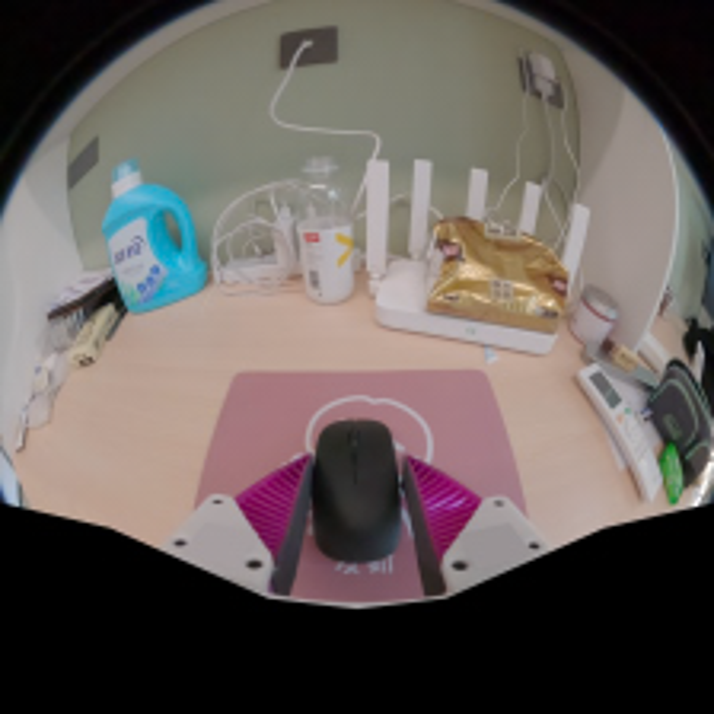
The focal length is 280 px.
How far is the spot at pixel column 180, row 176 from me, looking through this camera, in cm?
That's 33.6 centimetres.
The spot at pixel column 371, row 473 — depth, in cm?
Somewhere near 14.9 centimetres.
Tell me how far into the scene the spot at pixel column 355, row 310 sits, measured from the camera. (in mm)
Approximately 351 millimetres.
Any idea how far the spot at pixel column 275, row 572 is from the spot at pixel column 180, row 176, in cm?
That's roughly 55.5 centimetres.
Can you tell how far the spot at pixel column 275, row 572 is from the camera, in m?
Roughly 0.062 metres.
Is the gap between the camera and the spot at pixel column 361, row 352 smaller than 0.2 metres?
no
